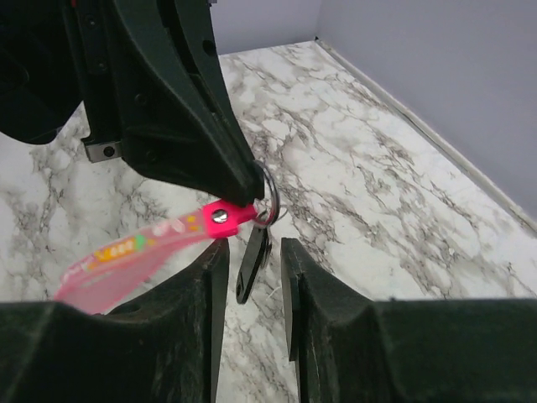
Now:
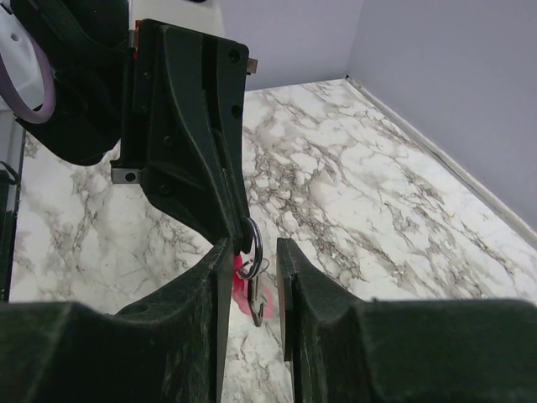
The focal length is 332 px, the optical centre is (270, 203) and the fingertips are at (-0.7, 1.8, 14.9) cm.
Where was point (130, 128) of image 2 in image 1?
[93, 95]
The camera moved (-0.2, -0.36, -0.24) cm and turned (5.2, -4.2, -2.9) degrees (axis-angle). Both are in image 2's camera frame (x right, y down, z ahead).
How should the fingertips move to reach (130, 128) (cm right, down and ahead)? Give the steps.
In image 1: (93, 95)
Lens distortion: small
With the camera's turn undone = (93, 95) rotated by (-5.2, 4.2, 2.9) degrees = (132, 123)
Shift in y = 123 - 128 = -5 px, too small to triangulate
Depth ~ 19.9 cm
Right of the camera = (x - centre x) * depth / focal length = (130 - 270) * 19.9 / 332 = -8.4 cm
Down from the camera = (y - centre y) * depth / focal length = (128 - 203) * 19.9 / 332 = -4.5 cm
Offset = (right, down, depth) - fingertips = (-8.4, -4.5, 19.9) - (-0.7, 1.8, 14.9) = (-7.7, -6.3, 5.0) cm
Would the fingertips close on that exact spot? no
